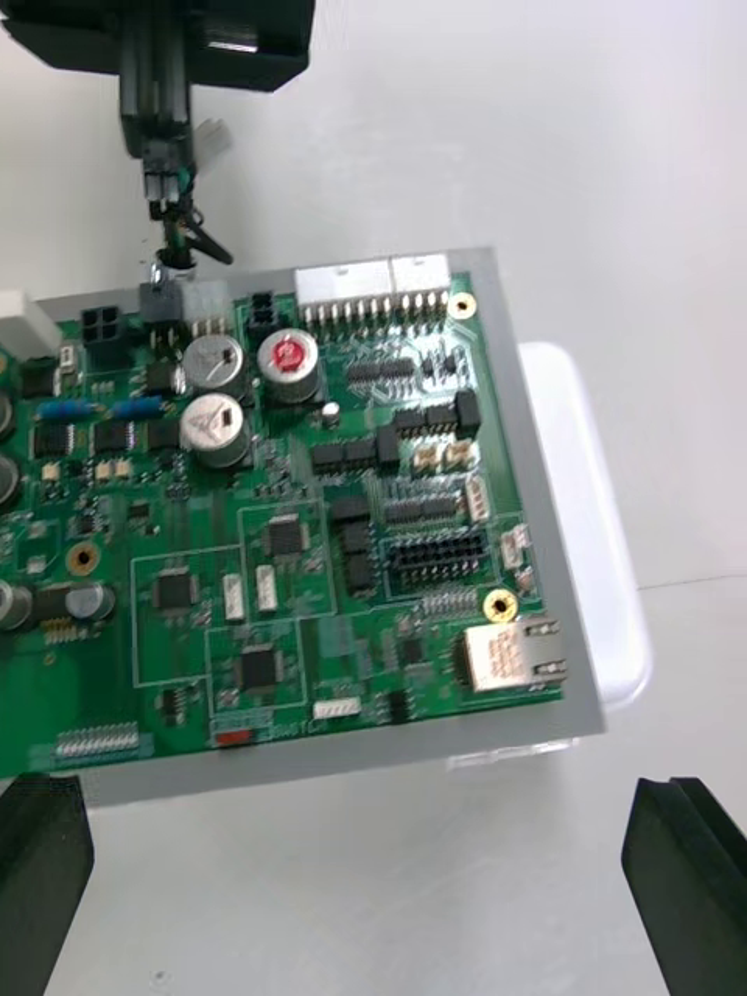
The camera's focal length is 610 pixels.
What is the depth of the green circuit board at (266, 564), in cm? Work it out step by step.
Actual size ≈ 13.8 cm
Endpoints: (241, 300), (284, 739)
Size in the image = √((284 - 241)² + (739 - 300)²) = 441 px
Distance from the camera = focal length × actual size / size in the image = 610 × 13.8 / 441 = 19.1 cm
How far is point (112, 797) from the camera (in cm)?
16.0
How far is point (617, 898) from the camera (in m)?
0.291
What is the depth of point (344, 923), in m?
0.288
